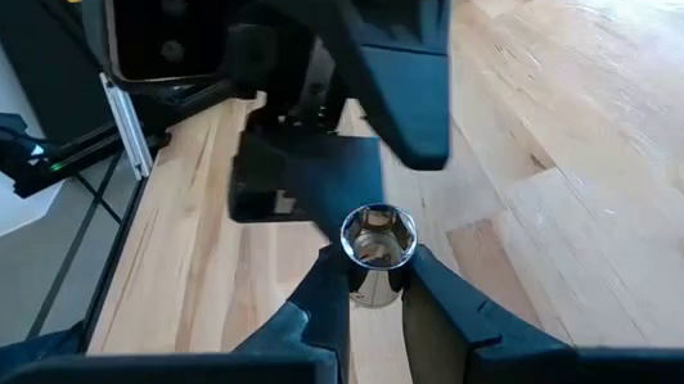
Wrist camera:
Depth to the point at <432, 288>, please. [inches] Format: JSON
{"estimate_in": 3.1}
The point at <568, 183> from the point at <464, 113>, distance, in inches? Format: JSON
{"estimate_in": 4.6}
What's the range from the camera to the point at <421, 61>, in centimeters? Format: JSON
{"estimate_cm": 11.2}
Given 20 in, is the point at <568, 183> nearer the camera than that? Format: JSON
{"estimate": true}
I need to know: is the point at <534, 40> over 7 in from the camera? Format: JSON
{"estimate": true}
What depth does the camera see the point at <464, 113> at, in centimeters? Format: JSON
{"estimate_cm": 36.2}
